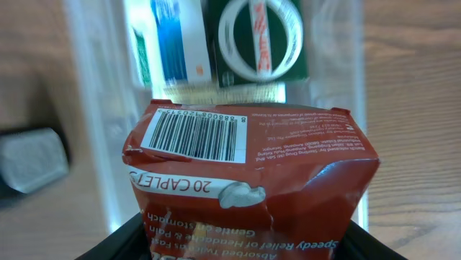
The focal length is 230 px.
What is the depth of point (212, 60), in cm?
14.3
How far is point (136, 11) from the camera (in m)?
0.130
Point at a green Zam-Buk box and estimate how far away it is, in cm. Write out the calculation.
Pixel: (258, 36)
Opposite edges: (214, 43), (304, 36)
Size in pixels = √((304 - 214)² + (43 - 36)²) = 90 px
Real size ≈ 5.8 cm
Distance from the camera = focal length × real size / size in pixels = 230 × 5.8 / 90 = 14.8 cm
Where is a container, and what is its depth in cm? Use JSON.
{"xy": [116, 100], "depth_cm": 19.5}
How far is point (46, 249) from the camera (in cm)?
20.8
